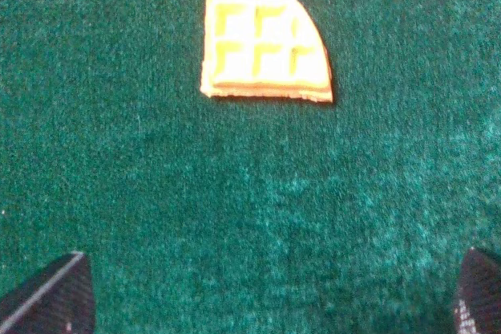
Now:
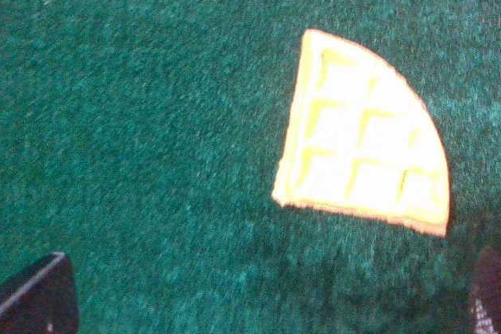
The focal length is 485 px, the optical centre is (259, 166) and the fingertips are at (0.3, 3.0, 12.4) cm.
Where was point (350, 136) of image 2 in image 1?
[249, 29]
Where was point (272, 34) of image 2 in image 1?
out of view
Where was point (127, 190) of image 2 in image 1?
[86, 110]
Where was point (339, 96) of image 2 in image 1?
[236, 0]
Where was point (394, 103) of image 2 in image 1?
out of view
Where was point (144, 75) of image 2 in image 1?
[89, 17]
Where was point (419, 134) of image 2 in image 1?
[298, 21]
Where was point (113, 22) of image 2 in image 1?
out of view
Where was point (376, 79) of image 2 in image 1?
out of view
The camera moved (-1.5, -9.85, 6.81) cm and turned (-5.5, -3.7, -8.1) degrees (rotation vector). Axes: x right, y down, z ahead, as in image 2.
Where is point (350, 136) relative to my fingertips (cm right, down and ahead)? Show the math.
Match in image 1: (249, 29)
Lens distortion: small
Corrected for the turn = (249, 29) rotated by (5.5, 3.7, 8.1) degrees = (304, -21)
Shift in y = -21 - 136 = -157 px
Pixels from centre = -21 - 166 = -187 px
Depth = (focal length · move down - pixels from centre · move ahead) / shift = (485 · (-9.85) - (-187) · 6.81) / (-157) = (-4777.25 - (-1273.47)) / (-157) = -3503.78 / (-157) = 22.3 cm
Right of the camera = (x - centre x) · depth / focal length = (350 - 259) · 22.3 / 485 = 4.2 cm
Down from the camera = (y - centre y) · depth / focal length = (136 - 166) · 22.3 / 485 = -1.4 cm
From the fingertips = (right, down, depth) - fingertips = (4.2, -1.4, 22.3) - (0.3, 3.0, 12.4) = (3.9, -4.4, 9.9) cm
Between the fingers? no
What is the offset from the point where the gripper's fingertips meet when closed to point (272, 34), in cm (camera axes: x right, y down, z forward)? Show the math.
Match in image 1: out of view, so can't triangulate
Depth ≈ 25.5 cm
Right of the camera = (x - centre x) · depth / focal length = (272 - 259) · 25.5 / 485 = 0.7 cm
Down from the camera = (y - centre y) · depth / focal length = (34 - 166) · 25.5 / 485 = -6.9 cm
From the fingertips = (right, down, depth) - fingertips = (0.7, -6.9, 25.5) - (0.3, 3.0, 12.4) = (0.4, -9.9, 13.1) cm
Between the fingers? no
